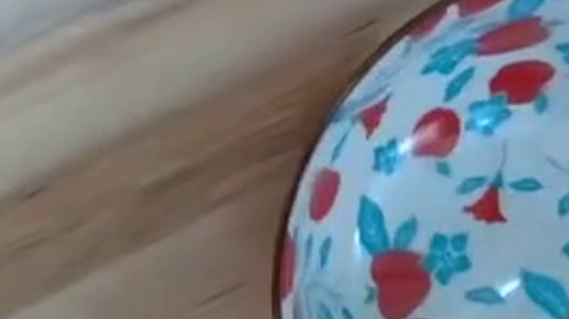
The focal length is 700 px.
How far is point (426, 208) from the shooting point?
0.619 feet

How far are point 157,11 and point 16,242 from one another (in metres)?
0.065

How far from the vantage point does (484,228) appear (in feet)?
0.630

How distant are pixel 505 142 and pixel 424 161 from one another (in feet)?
0.075

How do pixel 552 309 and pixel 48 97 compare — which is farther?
pixel 552 309

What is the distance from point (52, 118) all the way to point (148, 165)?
0.025 m

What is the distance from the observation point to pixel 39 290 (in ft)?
0.553

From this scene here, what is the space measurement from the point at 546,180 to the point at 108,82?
117 millimetres

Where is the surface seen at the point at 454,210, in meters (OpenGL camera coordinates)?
(0.046, -0.014, -0.191)

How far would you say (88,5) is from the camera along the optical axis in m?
0.164

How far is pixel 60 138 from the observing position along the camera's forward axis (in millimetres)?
166

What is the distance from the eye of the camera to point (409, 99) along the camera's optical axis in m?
0.174

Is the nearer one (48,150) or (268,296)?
(48,150)

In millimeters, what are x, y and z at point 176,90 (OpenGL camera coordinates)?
(-27, 16, -173)

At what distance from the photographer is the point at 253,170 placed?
0.596 feet

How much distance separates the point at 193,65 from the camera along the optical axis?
173 millimetres

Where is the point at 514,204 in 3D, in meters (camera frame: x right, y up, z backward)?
(0.063, -0.013, -0.191)

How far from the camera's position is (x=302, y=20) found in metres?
0.180

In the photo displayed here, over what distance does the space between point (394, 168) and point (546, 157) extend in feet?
0.136

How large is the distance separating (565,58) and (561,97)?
13 mm
